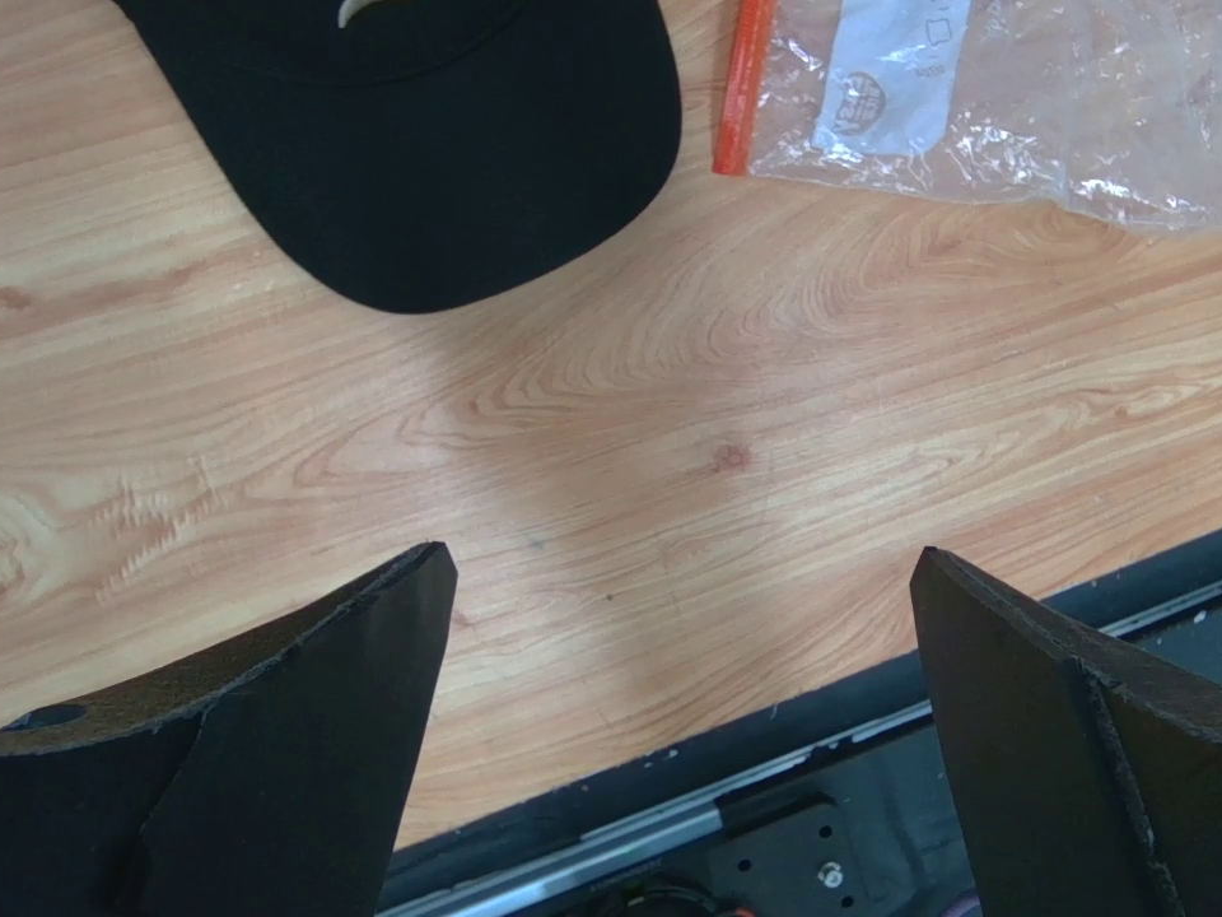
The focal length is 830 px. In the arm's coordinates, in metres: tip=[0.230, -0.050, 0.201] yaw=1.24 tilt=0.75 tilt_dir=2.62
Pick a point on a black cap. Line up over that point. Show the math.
Black cap: at (439, 135)
Where the gripper would land: (603, 446)
Error right in the image: about -0.057 m
Error up in the image: about 0.110 m
Image right, in the arm's axes = (cos(yaw), sin(yaw)) = (cos(1.24), sin(1.24)) = (0.325, 0.946)
Image up, in the arm's axes = (-sin(yaw), cos(yaw)) = (-0.946, 0.325)
Move = error right * image right + error up * image up = -0.057 * (0.325, 0.946) + 0.110 * (-0.946, 0.325) = (-0.123, -0.018) m
Goal = tip + move = (0.230, -0.050) + (-0.123, -0.018) = (0.107, -0.068) m
Length of the move = sqrt((-0.123)^2 + (-0.018)^2) = 0.124 m
Lined up before the move (within 0.02 m)? 0.124 >= 0.02, so no
